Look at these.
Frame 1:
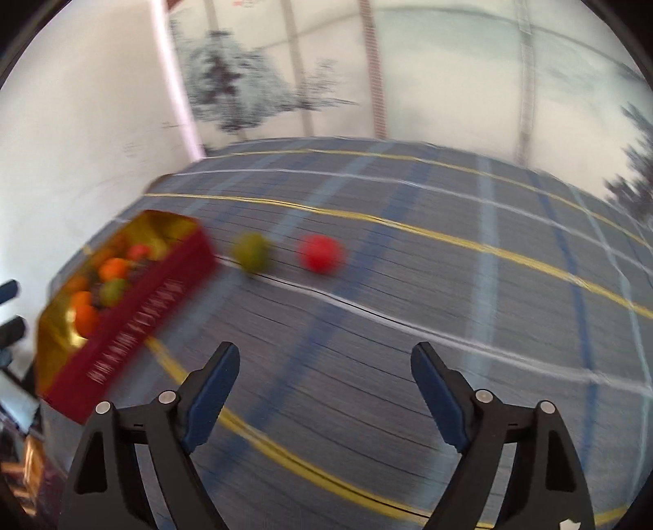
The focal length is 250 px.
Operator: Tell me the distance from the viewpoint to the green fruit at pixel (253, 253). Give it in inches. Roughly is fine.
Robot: 8 inches
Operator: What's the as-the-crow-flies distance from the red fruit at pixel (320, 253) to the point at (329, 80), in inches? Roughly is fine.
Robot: 39 inches
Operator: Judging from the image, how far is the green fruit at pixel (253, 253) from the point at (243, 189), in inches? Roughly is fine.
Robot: 9 inches
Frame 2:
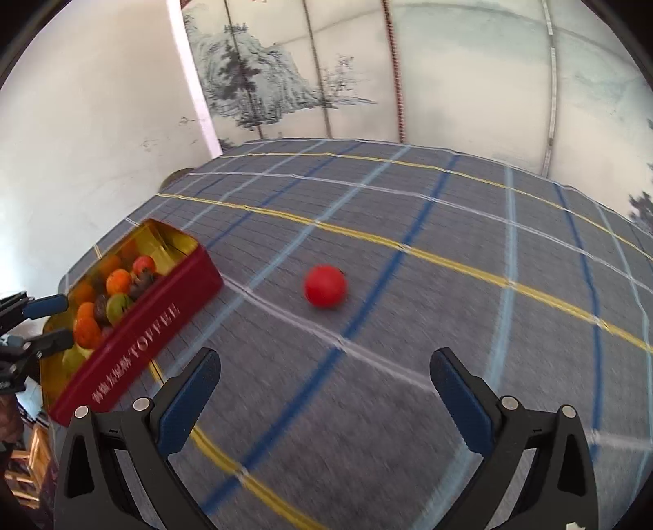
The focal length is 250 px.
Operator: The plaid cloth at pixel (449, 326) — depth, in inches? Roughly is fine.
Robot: 6 inches
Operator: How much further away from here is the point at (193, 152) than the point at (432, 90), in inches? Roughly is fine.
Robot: 38 inches
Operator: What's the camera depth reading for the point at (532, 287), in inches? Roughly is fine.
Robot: 6 inches
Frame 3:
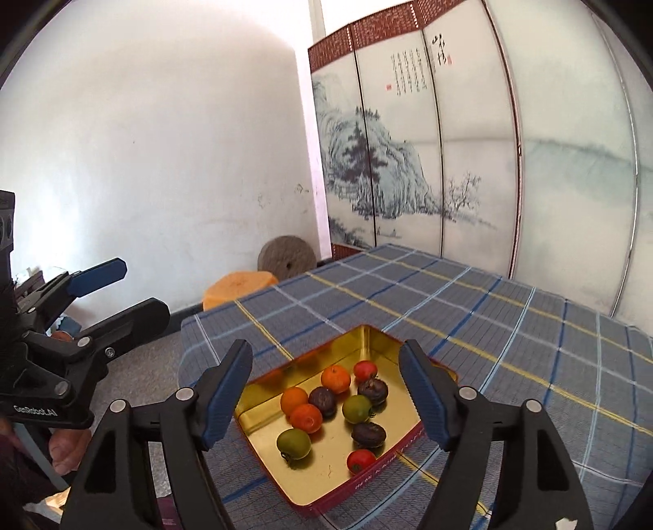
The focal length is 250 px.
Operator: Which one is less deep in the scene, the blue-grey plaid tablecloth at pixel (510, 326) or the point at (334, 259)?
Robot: The blue-grey plaid tablecloth at pixel (510, 326)
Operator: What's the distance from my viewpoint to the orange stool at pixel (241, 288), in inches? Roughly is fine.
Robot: 41 inches
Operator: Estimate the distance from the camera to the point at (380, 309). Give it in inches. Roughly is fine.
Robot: 20 inches
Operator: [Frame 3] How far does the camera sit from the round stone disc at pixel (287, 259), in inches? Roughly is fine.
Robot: 72 inches
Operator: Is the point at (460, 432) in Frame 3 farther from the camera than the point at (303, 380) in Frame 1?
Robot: No
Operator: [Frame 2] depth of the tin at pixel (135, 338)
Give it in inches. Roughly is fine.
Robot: 6 inches
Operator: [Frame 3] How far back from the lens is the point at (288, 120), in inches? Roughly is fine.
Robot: 64 inches
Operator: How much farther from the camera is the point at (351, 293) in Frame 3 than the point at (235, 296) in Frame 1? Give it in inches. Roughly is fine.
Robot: 15 inches
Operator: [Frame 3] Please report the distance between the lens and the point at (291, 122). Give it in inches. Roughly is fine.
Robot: 64 inches
